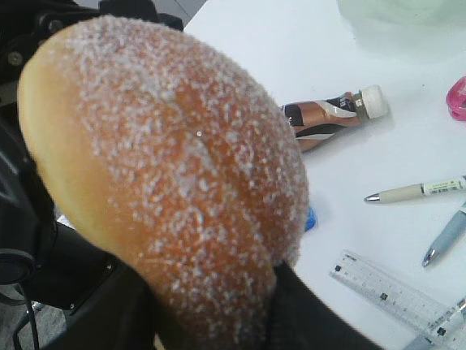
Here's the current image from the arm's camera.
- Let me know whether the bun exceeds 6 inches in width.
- No
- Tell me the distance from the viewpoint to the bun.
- Approx. 3.2 inches
